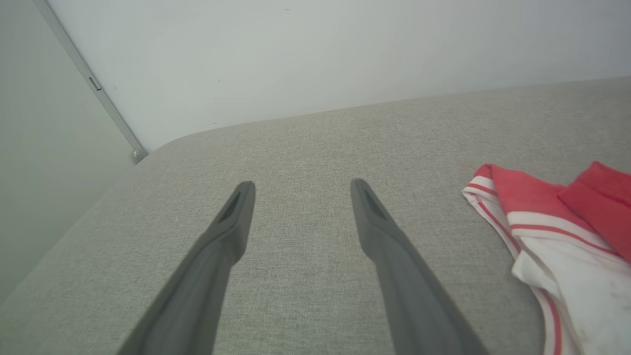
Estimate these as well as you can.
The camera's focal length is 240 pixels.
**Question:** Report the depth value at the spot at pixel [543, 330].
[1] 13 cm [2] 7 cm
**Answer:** 1

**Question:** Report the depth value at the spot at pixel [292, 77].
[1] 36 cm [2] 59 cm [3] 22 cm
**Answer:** 2

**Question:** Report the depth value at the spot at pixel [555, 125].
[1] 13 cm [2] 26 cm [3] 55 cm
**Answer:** 2

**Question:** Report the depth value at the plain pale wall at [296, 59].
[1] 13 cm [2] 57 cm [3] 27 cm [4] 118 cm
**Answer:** 2

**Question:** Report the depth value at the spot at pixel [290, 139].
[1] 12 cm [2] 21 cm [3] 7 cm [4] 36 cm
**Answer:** 4

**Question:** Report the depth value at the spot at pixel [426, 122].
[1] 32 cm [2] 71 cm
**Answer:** 1

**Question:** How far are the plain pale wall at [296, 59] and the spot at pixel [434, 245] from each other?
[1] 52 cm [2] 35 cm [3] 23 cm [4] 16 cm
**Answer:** 1

